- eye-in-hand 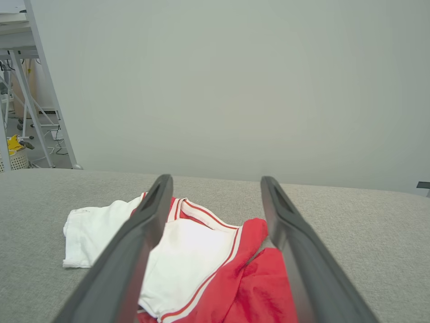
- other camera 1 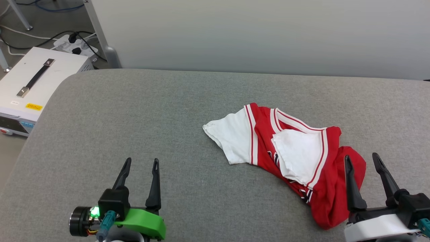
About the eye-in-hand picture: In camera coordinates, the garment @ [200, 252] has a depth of 27 centimeters.
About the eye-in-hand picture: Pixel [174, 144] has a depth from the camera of 72 centimeters.
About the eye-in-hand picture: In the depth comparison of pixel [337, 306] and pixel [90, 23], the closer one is pixel [337, 306].
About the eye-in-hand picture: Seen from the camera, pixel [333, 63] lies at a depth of 53 centimeters.
